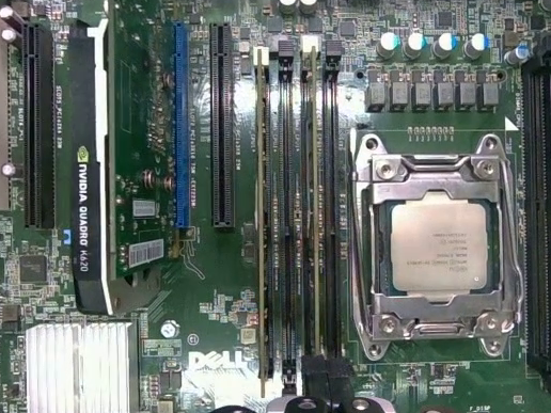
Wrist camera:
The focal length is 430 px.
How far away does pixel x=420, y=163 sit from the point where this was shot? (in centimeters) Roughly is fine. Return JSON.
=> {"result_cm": 19}
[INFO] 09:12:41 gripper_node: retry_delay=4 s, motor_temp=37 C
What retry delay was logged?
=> The logged retry delay was 4 s.
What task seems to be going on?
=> A gripper seems to be working on the memory sticks or their slots on a computer motherboard.
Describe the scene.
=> A green computer motherboard is seen from above, with a graphics card on the left, upright memory sticks in the middle and a processor in a metal socket frame on the right. There are also black and blue expansion slots, and a pale finned heatsink at the lower left. Part of a dark gripper shows at the bottom edge.
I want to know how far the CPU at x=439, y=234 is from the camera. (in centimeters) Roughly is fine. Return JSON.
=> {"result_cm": 18}
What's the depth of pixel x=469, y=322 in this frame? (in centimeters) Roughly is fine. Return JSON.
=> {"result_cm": 18}
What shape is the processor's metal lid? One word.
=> Square
